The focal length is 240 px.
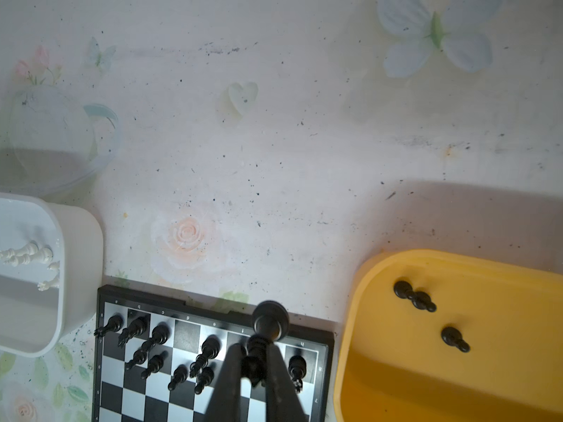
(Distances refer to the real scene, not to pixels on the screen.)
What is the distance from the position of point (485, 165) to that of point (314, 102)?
165 millimetres

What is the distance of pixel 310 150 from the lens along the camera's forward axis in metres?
0.26

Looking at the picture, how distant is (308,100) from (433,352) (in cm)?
26.3

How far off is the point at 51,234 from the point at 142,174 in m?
0.16

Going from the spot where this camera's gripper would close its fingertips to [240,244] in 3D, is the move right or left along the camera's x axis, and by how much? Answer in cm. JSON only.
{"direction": "left", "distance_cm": 3.5}

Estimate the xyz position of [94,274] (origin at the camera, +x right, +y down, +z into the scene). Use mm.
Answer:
(-229, 72, 260)

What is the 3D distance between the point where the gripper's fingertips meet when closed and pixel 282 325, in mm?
26

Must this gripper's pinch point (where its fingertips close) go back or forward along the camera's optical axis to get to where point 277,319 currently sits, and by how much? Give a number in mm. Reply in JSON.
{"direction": "forward", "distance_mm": 22}

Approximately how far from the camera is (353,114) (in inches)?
9.89

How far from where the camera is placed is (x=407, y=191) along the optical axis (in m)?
0.25

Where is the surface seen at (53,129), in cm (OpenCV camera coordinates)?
(-30.6, -10.2, 28.7)

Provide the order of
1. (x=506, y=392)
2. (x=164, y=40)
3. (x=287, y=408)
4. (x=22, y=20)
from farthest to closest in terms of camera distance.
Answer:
(x=22, y=20), (x=164, y=40), (x=506, y=392), (x=287, y=408)

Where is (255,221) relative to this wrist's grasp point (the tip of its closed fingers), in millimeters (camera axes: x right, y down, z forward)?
(-18, -44, 169)

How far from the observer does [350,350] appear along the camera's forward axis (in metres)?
0.24

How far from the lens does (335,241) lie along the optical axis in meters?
0.25

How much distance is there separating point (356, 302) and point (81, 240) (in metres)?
0.29

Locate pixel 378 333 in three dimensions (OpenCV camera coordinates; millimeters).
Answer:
(95, 115, 243)

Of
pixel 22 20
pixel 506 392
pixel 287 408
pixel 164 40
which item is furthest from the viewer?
pixel 22 20

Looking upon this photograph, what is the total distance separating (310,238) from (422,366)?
6.14 inches

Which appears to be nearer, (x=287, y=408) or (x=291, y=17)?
(x=287, y=408)

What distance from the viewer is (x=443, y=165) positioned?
243mm

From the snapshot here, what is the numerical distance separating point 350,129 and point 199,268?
0.710 feet

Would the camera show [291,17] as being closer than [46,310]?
Yes

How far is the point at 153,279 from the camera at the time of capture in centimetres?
27.2

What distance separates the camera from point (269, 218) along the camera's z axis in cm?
25.8

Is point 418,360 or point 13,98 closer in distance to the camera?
point 418,360

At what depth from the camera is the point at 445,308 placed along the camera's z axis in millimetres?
238
